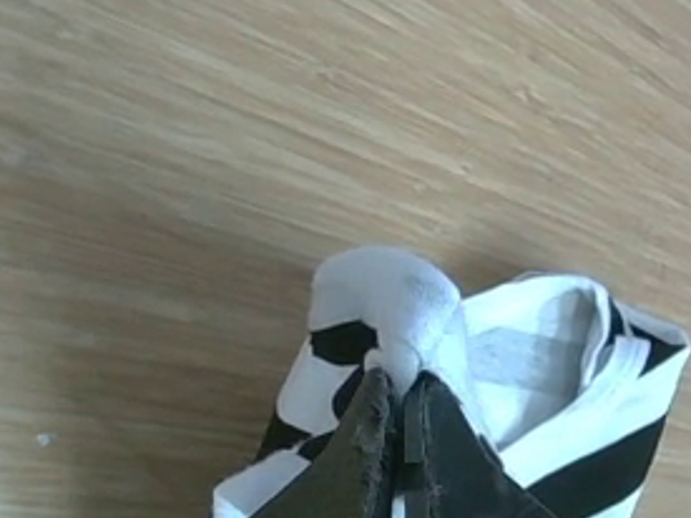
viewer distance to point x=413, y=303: 6.8 in
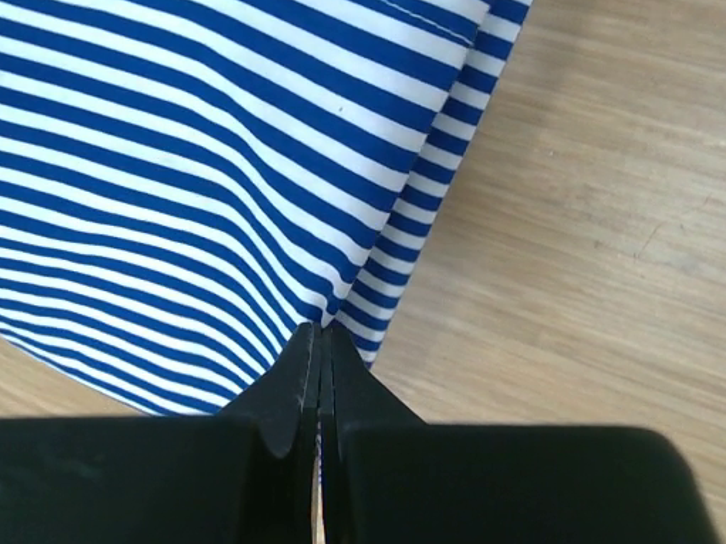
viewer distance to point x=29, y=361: 10.8 in
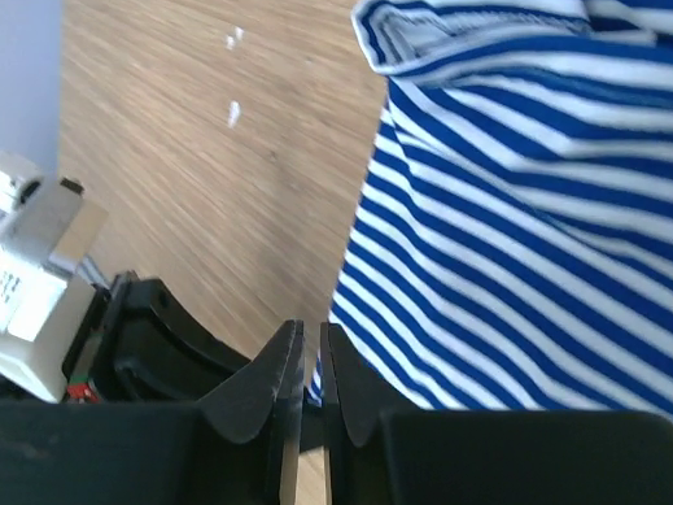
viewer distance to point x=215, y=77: 12.6 in
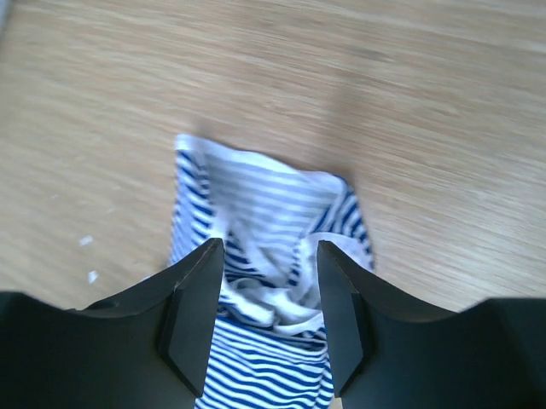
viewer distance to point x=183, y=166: 10.4 in
